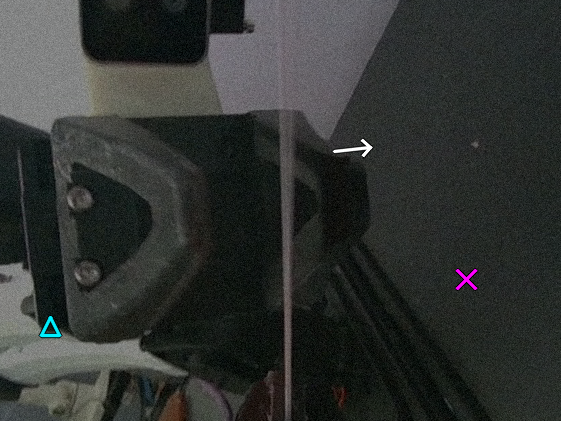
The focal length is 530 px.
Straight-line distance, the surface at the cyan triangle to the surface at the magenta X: 248 millimetres.
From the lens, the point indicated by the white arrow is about 511 millimetres away.
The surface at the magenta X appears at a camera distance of 329 millimetres.
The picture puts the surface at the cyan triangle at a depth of 167 millimetres.
